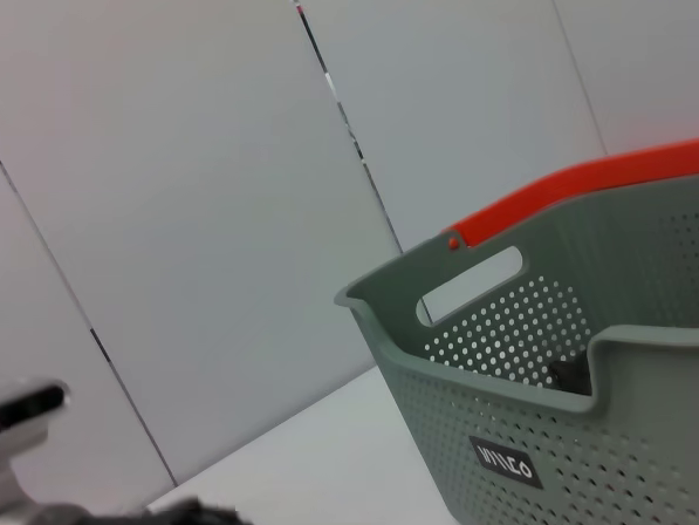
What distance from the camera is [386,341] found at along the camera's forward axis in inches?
18.11

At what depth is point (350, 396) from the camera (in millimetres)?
874

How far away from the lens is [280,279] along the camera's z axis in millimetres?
891

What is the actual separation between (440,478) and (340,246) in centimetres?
45.2

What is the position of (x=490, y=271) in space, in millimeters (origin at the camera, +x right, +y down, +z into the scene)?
(168, 11, 846)

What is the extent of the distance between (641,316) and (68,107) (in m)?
0.64

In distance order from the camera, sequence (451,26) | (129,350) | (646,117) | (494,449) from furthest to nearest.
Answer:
(129,350)
(451,26)
(646,117)
(494,449)

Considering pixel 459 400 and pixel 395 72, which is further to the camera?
pixel 395 72

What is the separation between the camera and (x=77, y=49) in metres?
0.80

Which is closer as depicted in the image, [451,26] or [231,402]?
[451,26]

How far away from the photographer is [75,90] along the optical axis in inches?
31.72

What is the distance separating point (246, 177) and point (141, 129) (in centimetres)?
13.2

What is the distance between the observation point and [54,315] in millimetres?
811

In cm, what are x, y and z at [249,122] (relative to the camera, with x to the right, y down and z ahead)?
(-12.1, -17.1, 86.9)

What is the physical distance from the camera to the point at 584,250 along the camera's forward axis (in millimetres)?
607

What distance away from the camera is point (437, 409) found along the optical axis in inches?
17.37

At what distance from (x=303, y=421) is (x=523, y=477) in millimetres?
513

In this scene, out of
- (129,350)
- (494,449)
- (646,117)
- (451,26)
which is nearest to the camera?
(494,449)

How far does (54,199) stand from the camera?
805 millimetres

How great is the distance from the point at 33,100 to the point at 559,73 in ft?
1.83

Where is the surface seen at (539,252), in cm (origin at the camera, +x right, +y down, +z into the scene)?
(16.3, -0.9, 60.8)

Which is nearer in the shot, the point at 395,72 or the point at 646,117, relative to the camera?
the point at 646,117

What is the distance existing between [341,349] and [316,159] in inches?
9.72
